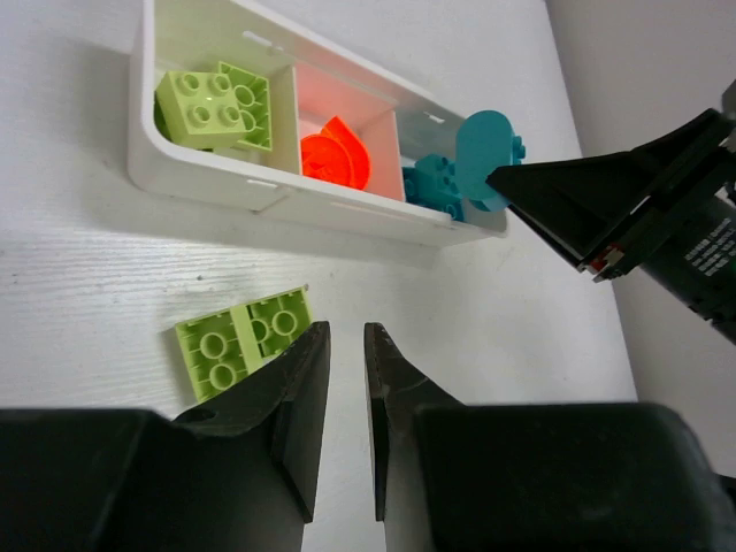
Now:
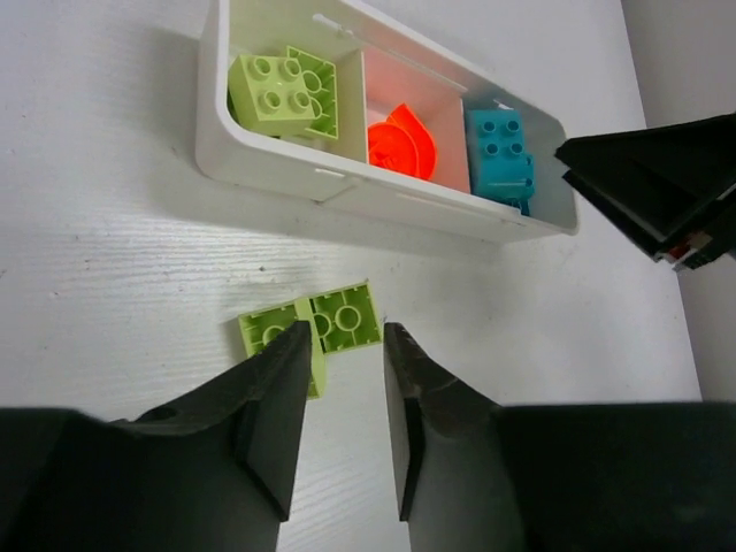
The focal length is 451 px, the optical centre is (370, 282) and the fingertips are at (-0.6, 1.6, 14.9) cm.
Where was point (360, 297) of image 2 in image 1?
[295, 302]
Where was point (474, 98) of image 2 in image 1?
[406, 110]
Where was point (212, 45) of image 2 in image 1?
[139, 61]
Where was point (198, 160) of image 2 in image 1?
[131, 173]
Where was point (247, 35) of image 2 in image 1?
[180, 50]
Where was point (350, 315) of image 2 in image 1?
[286, 320]
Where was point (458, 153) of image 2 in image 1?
[392, 163]
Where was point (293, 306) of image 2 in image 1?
[228, 313]
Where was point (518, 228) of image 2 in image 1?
[452, 232]
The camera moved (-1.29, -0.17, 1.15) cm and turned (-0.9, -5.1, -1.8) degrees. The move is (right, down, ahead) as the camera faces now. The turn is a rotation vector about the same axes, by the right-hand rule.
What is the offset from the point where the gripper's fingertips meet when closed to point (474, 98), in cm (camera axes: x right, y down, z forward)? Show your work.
Match in image 1: (406, 110)
Lens distortion: small
Without the rotation = (406, 110) rotated by (0.9, 5.1, 1.8) degrees = (453, 102)
Disparity in x = 453 - 474 = -21 px
Pixels from centre = 453 - 370 = 83 px
Depth = (focal length × move right - pixels from centre × move ahead) / disparity = (451 × (-1.29) - 83 × 1.15) / (-21) = (-581.79 - 95.45) / (-21) = -677.24 / (-21) = 32.2 cm
Right of the camera ≈ 7.5 cm
Down from the camera ≈ -13.3 cm
Offset = (right, down, depth) - fingertips = (7.5, -13.3, 32.2) - (-0.6, 1.6, 14.9) = (8.1, -14.9, 17.3) cm
Between the fingers? no
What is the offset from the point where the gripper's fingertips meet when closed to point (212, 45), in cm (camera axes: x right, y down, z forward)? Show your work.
Match in image 1: (139, 61)
Lens distortion: small
Without the rotation = (139, 61) rotated by (0.9, 5.1, 1.8) degrees = (193, 55)
Disparity in x = 193 - 212 = -19 px
Pixels from centre = 193 - 370 = -177 px
Depth = (focal length × move right - pixels from centre × move ahead) / disparity = (451 × (-1.29) - (-177) × 1.15) / (-19) = (-581.79 - (-203.55)) / (-19) = -378.24 / (-19) = 19.9 cm
Right of the camera ≈ -7.1 cm
Down from the camera ≈ -10.6 cm
Offset = (right, down, depth) - fingertips = (-7.1, -10.6, 19.9) - (-0.6, 1.6, 14.9) = (-6.5, -12.2, 5.0) cm
Between the fingers? no
